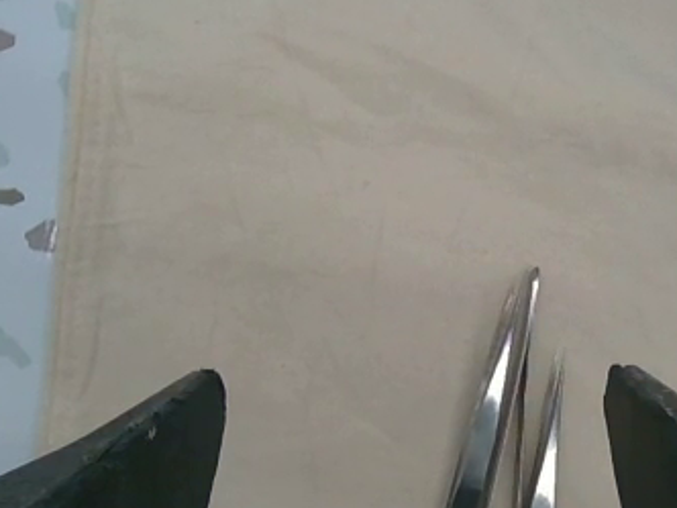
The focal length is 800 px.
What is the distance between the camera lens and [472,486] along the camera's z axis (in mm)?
267

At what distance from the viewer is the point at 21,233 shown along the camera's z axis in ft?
0.955

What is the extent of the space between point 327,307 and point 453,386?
2.06 inches

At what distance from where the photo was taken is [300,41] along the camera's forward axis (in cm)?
30.1

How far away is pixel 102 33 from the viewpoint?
0.990 feet

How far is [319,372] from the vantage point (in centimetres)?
27.8

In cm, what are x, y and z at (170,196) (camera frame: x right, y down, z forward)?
(-5.8, -2.0, 29.0)

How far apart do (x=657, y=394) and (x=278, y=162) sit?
0.640ft

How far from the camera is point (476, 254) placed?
0.937 ft

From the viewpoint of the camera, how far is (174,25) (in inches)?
11.89

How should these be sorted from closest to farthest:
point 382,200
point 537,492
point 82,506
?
1. point 82,506
2. point 537,492
3. point 382,200

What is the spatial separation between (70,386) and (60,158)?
0.262 ft

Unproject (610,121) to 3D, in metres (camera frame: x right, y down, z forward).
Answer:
(0.105, -0.051, 0.295)

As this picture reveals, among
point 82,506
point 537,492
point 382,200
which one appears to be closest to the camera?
point 82,506

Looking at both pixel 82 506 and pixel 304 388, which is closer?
pixel 82 506

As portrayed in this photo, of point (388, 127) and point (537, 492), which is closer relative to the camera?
point (537, 492)

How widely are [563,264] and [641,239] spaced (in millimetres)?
32

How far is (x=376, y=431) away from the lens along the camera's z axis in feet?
0.901

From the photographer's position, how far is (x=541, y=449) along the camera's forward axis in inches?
10.66

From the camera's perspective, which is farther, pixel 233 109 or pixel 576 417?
pixel 233 109

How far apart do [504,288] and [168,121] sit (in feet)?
0.441

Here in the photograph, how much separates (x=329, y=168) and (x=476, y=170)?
0.054 metres

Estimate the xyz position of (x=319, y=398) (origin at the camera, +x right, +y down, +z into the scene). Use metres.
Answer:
(-0.006, 0.050, 0.277)
